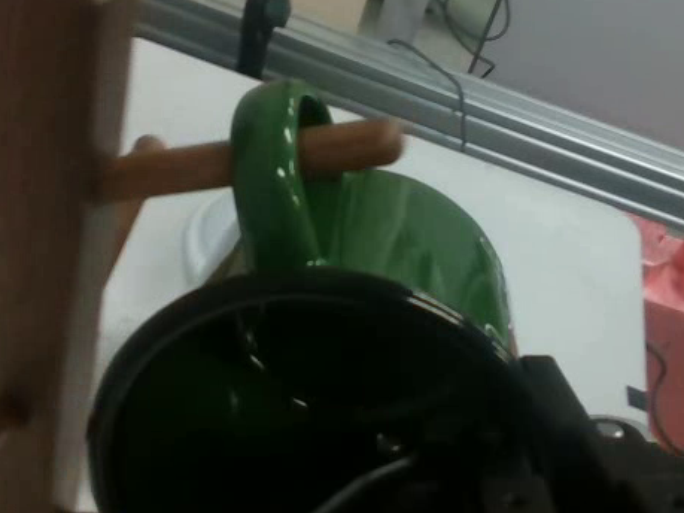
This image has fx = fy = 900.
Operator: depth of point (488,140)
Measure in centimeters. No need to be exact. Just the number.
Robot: 93
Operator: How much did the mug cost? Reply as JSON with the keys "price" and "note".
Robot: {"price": null, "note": "The photo doesn't show what the mug cost."}
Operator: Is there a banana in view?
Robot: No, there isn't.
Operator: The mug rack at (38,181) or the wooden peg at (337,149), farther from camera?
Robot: mug rack
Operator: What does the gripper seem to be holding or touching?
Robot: A green mug, it seems.
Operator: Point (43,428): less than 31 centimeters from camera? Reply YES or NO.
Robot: YES
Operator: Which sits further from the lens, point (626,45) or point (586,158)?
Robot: point (626,45)
